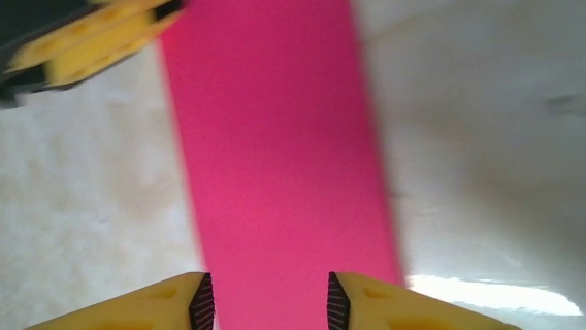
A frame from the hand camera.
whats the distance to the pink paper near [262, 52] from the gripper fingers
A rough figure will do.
Approximately 9 cm.
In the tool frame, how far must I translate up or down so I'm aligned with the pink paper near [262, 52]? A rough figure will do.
4 cm up.
